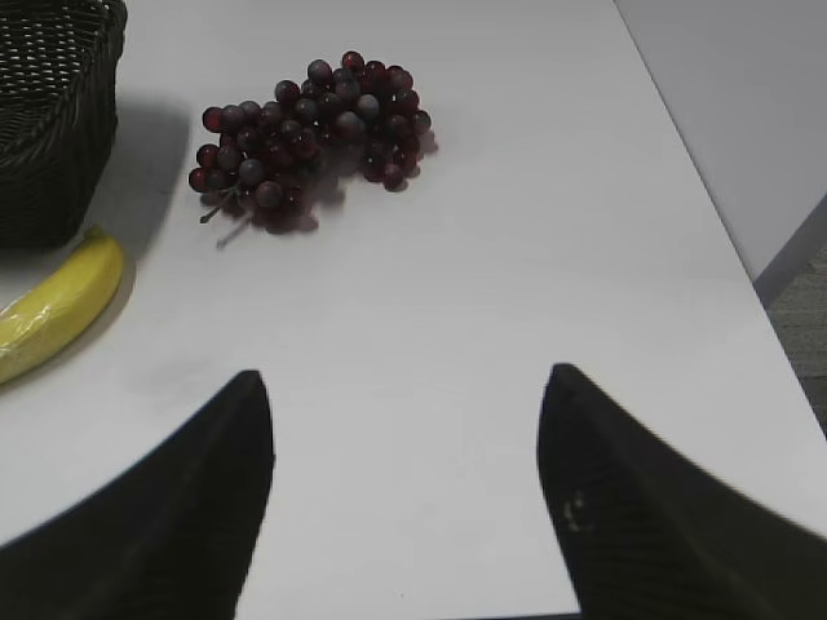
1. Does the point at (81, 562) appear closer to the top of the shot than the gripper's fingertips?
no
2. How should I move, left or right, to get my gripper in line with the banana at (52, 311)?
left
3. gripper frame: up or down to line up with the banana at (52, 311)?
down
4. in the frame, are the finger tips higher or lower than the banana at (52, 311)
lower
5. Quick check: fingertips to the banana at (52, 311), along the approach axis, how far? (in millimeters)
224 mm
